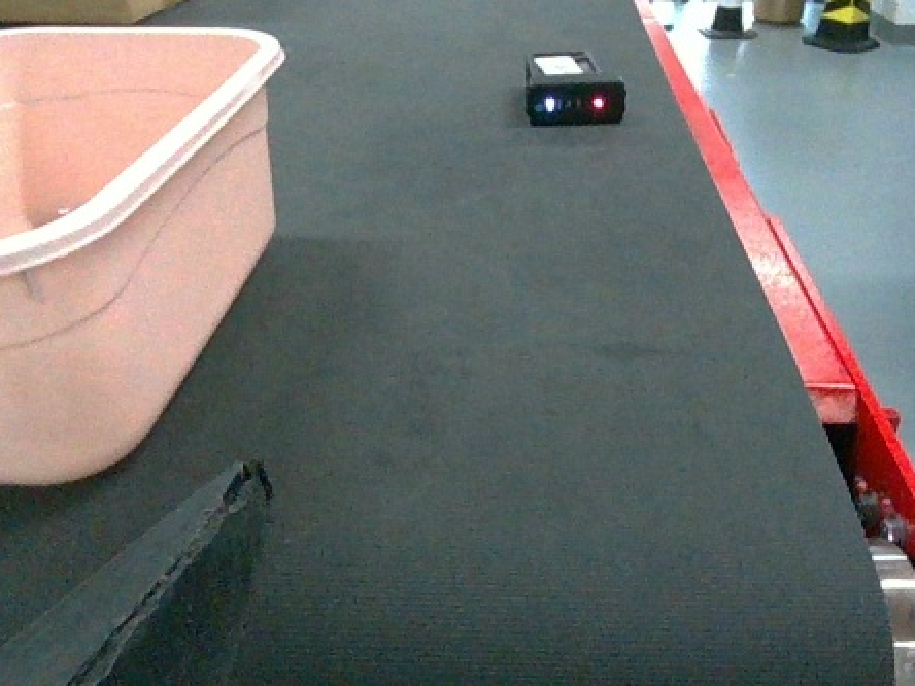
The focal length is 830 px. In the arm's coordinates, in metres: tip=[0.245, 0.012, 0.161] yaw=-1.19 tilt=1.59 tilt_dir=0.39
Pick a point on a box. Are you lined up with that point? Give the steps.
Box: at (34, 301)
Where the gripper would land if it went straight down: below the picture
Error right in the picture ≈ -0.206 m
Error up in the picture ≈ 0.203 m
Picture right, in the arm's axes = (cos(yaw), sin(yaw)) = (cos(-1.19), sin(-1.19)) = (0.372, -0.928)
Picture up, in the arm's axes = (-sin(yaw), cos(yaw)) = (0.928, 0.372)
Move = error right * picture right + error up * picture up = -0.206 * (0.372, -0.928) + 0.203 * (0.928, 0.372) = (0.112, 0.267) m
Goal = tip + move = (0.245, 0.012) + (0.112, 0.267) = (0.357, 0.279) m
Distance to move = sqrt(0.112^2 + 0.267^2) = 0.290 m
Lined up (within 0.02 m)? 0.290 >= 0.02, so no
